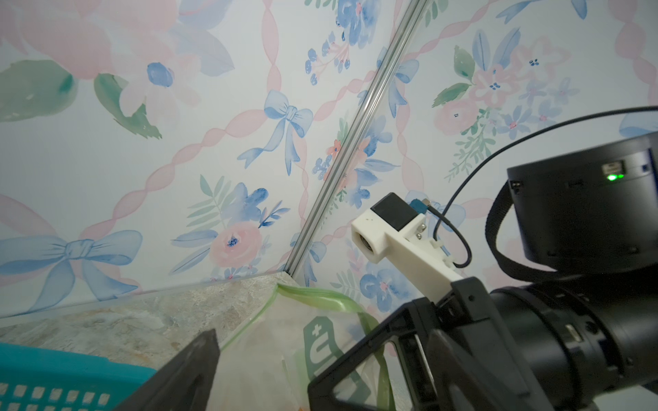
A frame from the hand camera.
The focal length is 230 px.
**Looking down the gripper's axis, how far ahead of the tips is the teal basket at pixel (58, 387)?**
0.038 m.

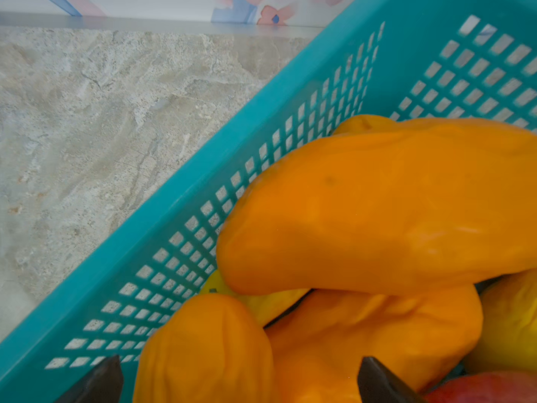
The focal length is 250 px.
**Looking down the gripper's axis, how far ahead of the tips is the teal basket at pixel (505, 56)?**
0.114 m.

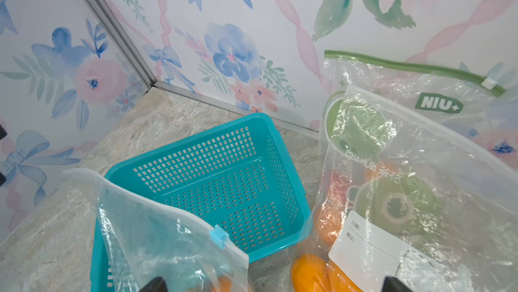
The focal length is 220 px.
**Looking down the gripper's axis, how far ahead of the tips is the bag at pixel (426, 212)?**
0.145 m.

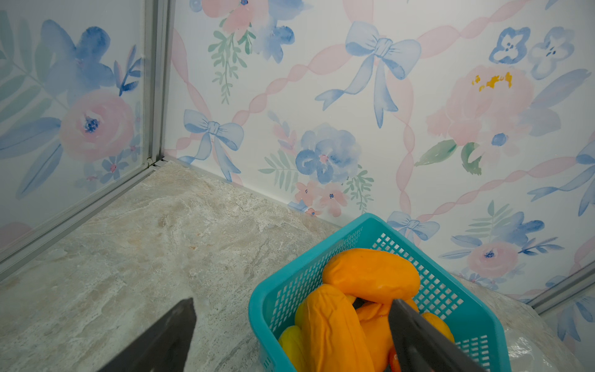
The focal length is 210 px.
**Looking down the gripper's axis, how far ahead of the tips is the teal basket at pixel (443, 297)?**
0.195 m.

